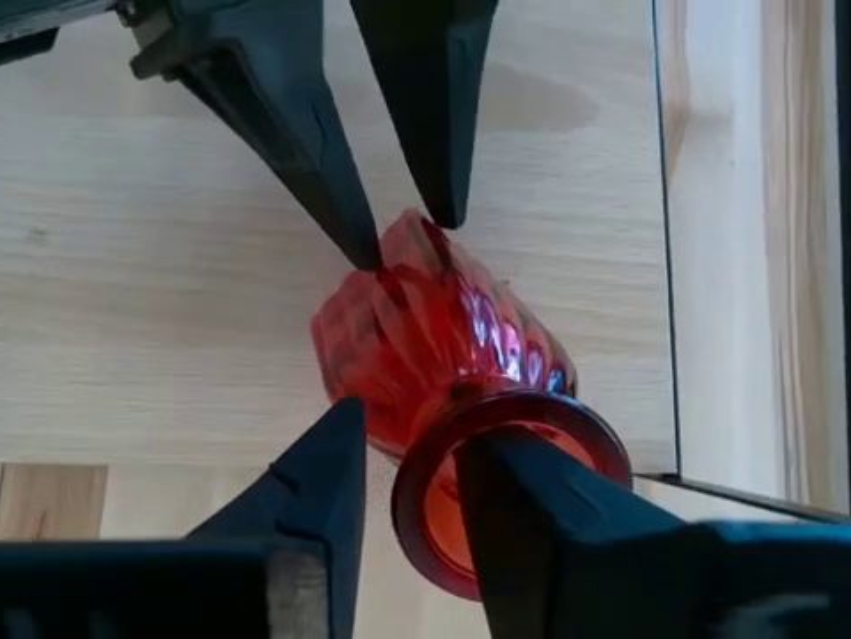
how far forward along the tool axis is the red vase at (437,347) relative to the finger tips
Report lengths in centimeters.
1.6 cm from the fingertips.
